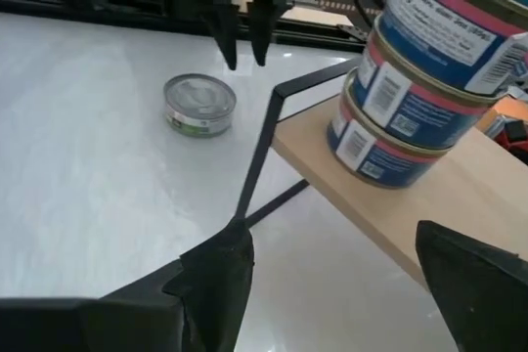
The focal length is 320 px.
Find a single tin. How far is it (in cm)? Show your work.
Pixel: (199, 105)
Edge pixels: (165, 105), (235, 105)
Size in the image = 235 - 165 = 70 px
Physical size ~ 8.6 cm
Depth = focal length * physical size / size in the image = 320 * 8.6 / 70 = 39.3 cm
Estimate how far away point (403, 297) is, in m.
0.347
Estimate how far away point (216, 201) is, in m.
0.350
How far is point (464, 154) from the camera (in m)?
0.287
